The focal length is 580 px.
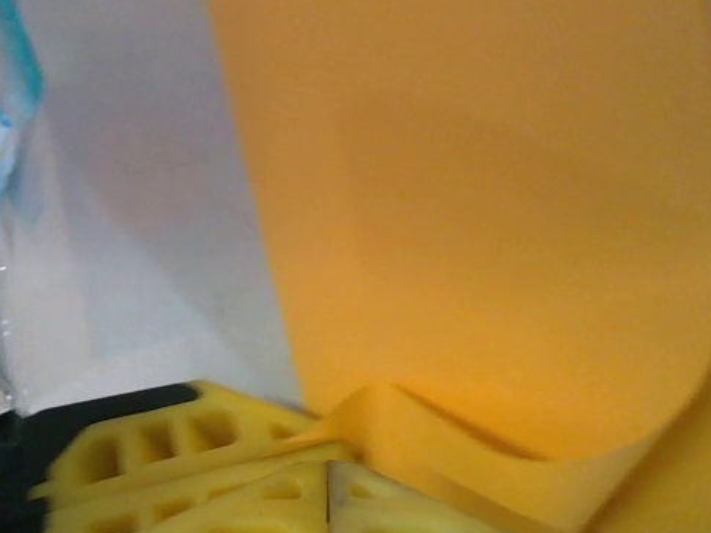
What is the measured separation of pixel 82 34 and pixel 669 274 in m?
0.215

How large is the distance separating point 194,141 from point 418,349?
0.093 meters

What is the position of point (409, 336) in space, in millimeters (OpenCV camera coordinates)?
(11, 14, 115)

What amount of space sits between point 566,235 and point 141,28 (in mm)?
148

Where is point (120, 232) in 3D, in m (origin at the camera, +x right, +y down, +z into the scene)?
(-0.092, -0.014, 0.221)

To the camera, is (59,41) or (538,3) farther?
(59,41)

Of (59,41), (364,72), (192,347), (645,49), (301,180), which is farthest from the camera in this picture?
(59,41)

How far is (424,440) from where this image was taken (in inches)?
4.59

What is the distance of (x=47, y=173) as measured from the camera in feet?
0.917

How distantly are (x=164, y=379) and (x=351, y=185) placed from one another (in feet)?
0.447

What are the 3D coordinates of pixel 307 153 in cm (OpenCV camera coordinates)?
(-1.1, -2.5, 12.8)

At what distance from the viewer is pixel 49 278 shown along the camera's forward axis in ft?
1.045

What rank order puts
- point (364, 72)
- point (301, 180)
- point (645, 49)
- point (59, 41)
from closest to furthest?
point (645, 49)
point (364, 72)
point (301, 180)
point (59, 41)

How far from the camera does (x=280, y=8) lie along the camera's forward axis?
0.125 metres

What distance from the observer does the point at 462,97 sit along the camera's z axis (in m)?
0.096

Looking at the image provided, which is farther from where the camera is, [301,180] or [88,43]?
[88,43]

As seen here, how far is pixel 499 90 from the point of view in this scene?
9.1 cm

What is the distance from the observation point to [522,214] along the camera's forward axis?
92mm

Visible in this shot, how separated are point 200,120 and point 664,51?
11.9 centimetres

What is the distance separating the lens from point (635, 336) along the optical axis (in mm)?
82

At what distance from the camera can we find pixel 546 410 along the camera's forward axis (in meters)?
0.095

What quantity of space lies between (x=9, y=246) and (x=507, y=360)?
0.390 m

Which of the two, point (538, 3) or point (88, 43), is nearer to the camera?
point (538, 3)
